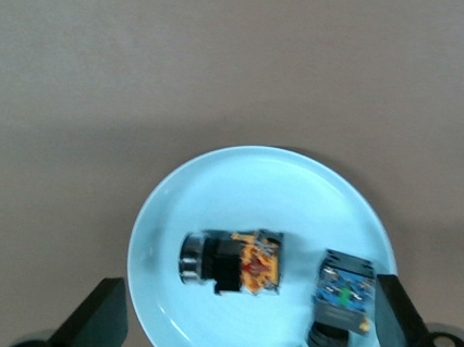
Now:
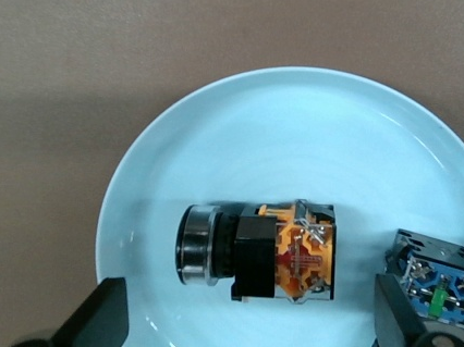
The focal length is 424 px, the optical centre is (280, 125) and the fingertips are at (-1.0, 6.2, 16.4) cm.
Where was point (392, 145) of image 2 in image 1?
[320, 193]
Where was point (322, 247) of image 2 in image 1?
[271, 260]
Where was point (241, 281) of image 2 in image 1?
[220, 282]
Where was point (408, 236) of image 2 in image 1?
[331, 253]
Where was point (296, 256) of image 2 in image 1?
[255, 266]
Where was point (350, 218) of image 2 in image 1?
[293, 241]
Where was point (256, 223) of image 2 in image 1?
[229, 244]
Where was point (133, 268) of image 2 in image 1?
[151, 273]
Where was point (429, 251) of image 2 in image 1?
[341, 264]
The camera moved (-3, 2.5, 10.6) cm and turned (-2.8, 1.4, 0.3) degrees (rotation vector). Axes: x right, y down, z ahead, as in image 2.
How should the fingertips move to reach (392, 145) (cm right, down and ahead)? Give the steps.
Match in image 1: (320, 193)
Lens distortion: small
With the camera's turn undone = (320, 193) rotated by (2.8, -1.4, -0.3) degrees = (310, 172)
Parallax in x = 310 - 392 = -82 px
Pixels from centre = 310 - 280 = 30 px
Depth = (focal length * move right - pixels from centre * move ahead) / parallax = (424 * (-3) - 30 * 10.6) / (-82) = (-1272 - 318) / (-82) = -1590 / (-82) = 19.4 cm
Right of the camera = (x - centre x) * depth / focal length = (392 - 280) * 19.4 / 424 = 5.1 cm
Down from the camera = (y - centre y) * depth / focal length = (145 - 125) * 19.4 / 424 = 0.9 cm
From the fingertips = (right, down, depth) - fingertips = (5.1, 0.9, 19.4) - (-1.0, 6.2, 16.4) = (6.1, -5.3, 3.0) cm
Between the fingers? no
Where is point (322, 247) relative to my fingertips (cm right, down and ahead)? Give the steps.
Match in image 1: (271, 260)
Lens distortion: small
With the camera's turn undone = (271, 260) rotated by (2.8, -1.4, -0.3) degrees = (261, 238)
Parallax in x = 261 - 322 = -61 px
Pixels from centre = 261 - 280 = -19 px
Depth = (focal length * move right - pixels from centre * move ahead) / parallax = (424 * (-3) - (-19) * 10.6) / (-61) = (-1272 - (-201.4)) / (-61) = -1070.6 / (-61) = 17.6 cm
Right of the camera = (x - centre x) * depth / focal length = (322 - 280) * 17.6 / 424 = 1.7 cm
Down from the camera = (y - centre y) * depth / focal length = (247 - 125) * 17.6 / 424 = 5.1 cm
From the fingertips = (right, down, depth) - fingertips = (1.7, 5.1, 17.6) - (-1.0, 6.2, 16.4) = (2.7, -1.1, 1.2) cm
Between the fingers? maybe
